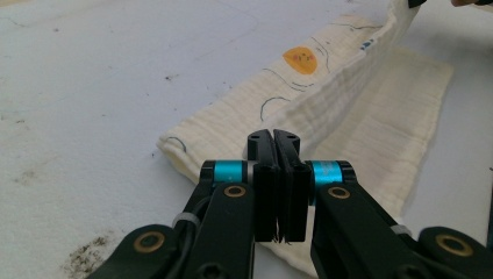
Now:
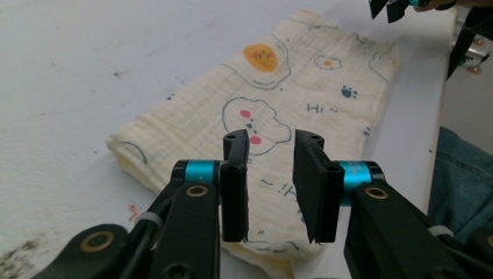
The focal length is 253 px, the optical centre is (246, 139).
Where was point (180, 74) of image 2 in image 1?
[228, 80]
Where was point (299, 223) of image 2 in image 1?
hidden
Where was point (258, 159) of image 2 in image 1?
hidden
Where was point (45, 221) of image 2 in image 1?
[113, 220]
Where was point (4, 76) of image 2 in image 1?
[68, 78]
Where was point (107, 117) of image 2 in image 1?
[162, 121]
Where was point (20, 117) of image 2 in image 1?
[84, 118]
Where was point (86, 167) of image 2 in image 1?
[146, 170]
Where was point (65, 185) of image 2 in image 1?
[128, 186]
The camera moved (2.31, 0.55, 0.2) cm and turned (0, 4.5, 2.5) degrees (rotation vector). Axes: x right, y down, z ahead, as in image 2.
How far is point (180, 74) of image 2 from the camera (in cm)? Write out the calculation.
Same point in image 1: (228, 80)
Lens distortion: small
Without the rotation = (228, 80) rotated by (0, -4.5, -2.5) degrees = (205, 81)
Shift in x = 205 − 180 = 25 px
Pixels from centre = 205 − 246 = -41 px
Depth = (focal length × move right − pixels from centre × move ahead) / shift = (253 × 2.31 − (-41) × 0.2) / 25 = (584.43 − (-8.2)) / 25 = 592.63 / 25 = 23.7 cm
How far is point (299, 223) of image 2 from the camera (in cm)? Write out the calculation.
Same point in image 1: hidden, so can't triangulate
Depth ≈ 15.2 cm
